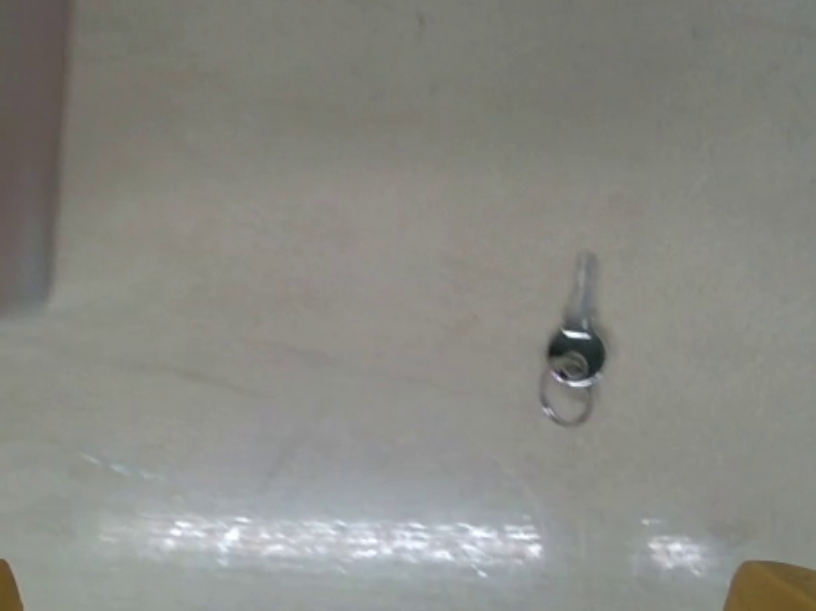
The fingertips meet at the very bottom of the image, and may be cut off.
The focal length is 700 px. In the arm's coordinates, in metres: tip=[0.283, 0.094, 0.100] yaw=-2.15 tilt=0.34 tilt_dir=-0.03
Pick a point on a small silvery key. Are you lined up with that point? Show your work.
Small silvery key: pixel (576, 344)
Where the gripper would land: (440, 426)
Error right in the picture ≈ 0.033 m
Error up in the picture ≈ 0.021 m
Picture right, in the arm's axes = (cos(yaw), sin(yaw)) = (cos(-2.15), sin(-2.15)) = (-0.547, -0.837)
Picture up, in the arm's axes = (-sin(yaw), cos(yaw)) = (0.837, -0.547)
Move = error right × picture right + error up × picture up = 0.033 × (-0.547, -0.837) + 0.021 × (0.837, -0.547) = (0.000, -0.039) m
Goal = tip + move = (0.283, 0.094) + (0.000, -0.039) = (0.283, 0.055) m
Length of the move = √(0.000² + (-0.039)²) = 0.039 m
Lined up (within 0.02 m)? 0.039 ≥ 0.02, so no
